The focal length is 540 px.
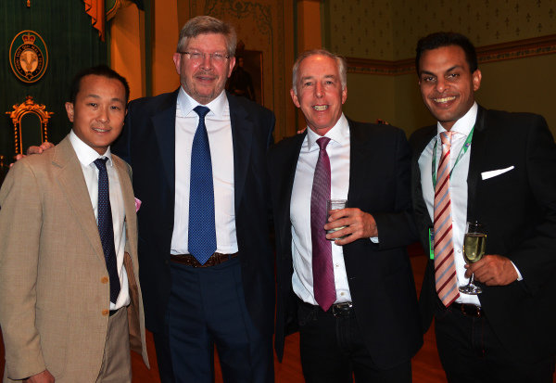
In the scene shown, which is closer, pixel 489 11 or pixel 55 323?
pixel 55 323

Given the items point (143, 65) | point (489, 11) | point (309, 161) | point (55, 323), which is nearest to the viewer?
point (55, 323)

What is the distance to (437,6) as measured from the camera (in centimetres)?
1040

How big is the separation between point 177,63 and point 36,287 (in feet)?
3.87

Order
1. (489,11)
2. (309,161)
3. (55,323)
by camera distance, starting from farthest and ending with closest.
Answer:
(489,11) > (309,161) > (55,323)

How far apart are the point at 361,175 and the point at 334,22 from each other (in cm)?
906

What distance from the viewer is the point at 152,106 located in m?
2.46

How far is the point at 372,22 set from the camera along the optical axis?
1106 centimetres

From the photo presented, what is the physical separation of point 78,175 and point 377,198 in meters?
1.13

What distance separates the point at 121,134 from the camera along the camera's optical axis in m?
2.48

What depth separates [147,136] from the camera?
2393mm

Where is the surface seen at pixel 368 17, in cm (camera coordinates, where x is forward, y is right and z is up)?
(1102, 184, 355)

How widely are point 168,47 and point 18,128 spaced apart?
2.37m

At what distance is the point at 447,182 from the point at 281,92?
8041 mm

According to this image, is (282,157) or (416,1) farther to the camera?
(416,1)

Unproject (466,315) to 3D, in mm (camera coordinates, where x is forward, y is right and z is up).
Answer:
(1997, 697, -459)

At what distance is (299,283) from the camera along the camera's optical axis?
2.22 meters

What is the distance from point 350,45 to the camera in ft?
35.4

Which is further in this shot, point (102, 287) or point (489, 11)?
point (489, 11)

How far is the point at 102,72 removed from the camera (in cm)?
205

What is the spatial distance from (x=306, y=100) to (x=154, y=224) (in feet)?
2.71

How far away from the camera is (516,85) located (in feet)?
30.4

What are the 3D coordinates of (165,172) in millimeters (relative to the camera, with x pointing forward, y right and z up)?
(2295, -478, 79)
